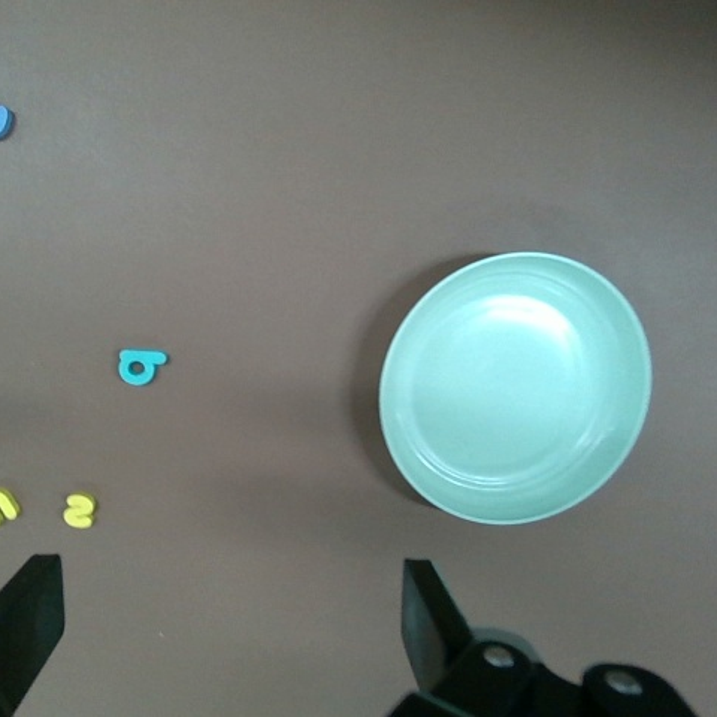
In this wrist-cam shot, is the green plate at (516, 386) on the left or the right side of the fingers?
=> right
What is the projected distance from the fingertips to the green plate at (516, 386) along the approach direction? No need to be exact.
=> 26 centimeters
